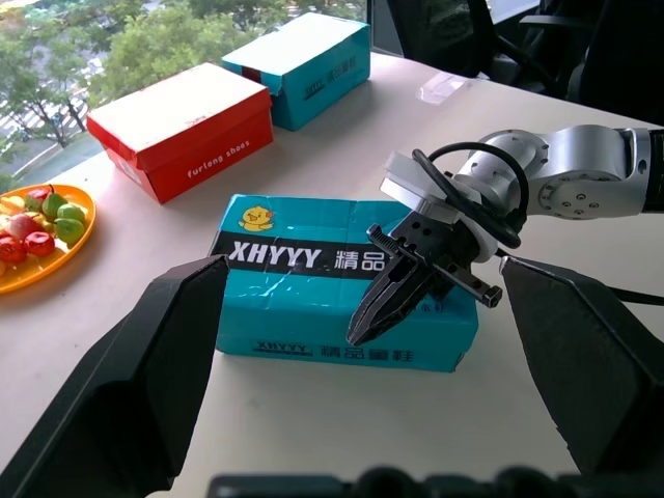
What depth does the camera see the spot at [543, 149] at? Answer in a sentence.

That's 0.297 meters.

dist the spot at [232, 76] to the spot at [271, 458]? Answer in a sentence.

They're about 0.500 meters apart.

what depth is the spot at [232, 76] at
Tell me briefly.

About 0.585 meters.

